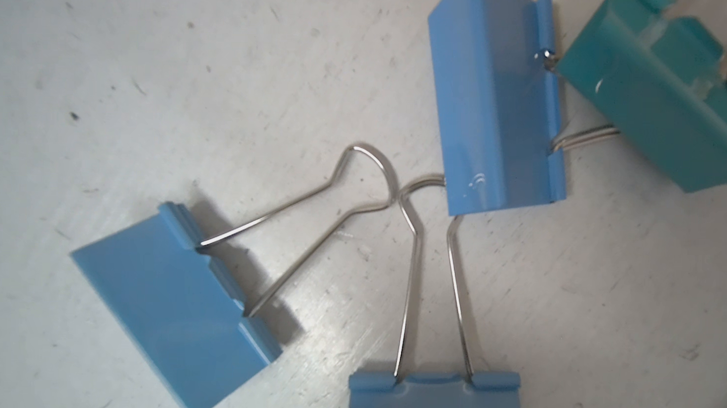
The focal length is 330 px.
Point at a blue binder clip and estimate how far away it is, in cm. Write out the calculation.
Location: (174, 297)
Endpoints: (131, 337), (381, 154)
Span in pixels = √((381 - 131)² + (337 - 154)²) = 310 px
Actual span ≈ 8.0 cm
Depth = focal length · actual span / span in pixels = 330 · 8.0 / 310 = 8.5 cm
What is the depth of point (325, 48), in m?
0.09
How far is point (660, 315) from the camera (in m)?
0.10
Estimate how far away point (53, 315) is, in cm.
10.0
